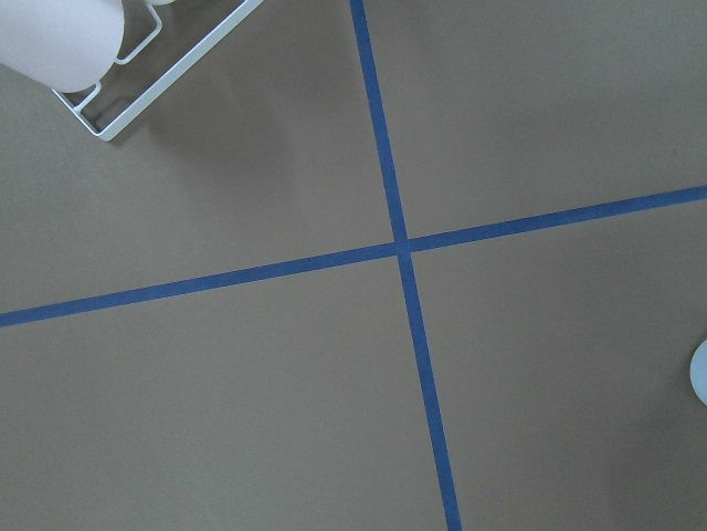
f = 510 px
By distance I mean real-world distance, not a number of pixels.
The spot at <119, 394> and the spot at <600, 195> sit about 15.0 inches from each other.
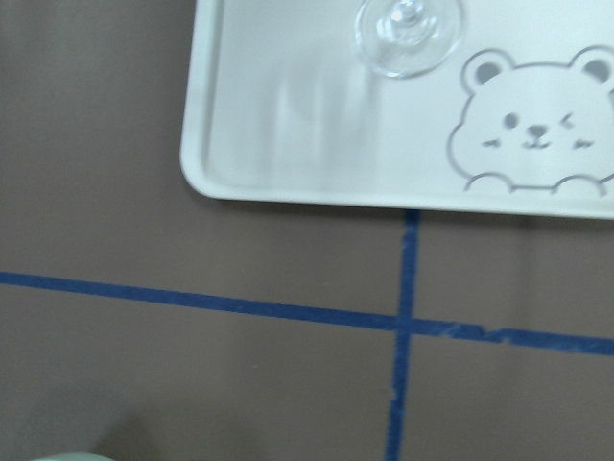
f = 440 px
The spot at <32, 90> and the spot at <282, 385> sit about 12.7 inches from each other.
